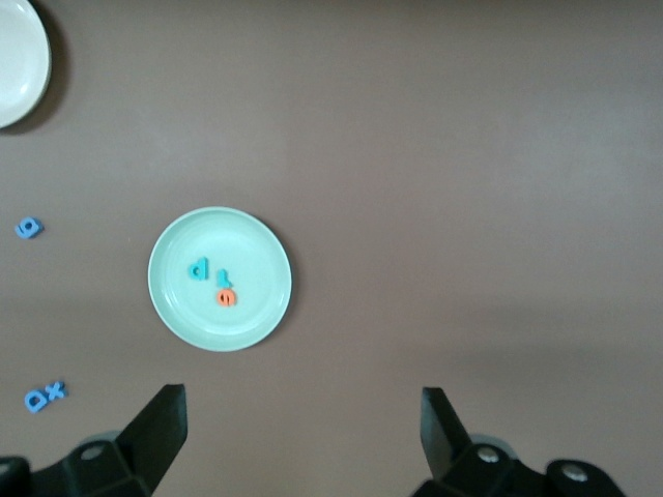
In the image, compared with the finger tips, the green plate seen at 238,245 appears higher.
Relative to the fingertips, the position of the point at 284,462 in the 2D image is lower.
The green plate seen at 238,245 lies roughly 42 centimeters from the fingertips.
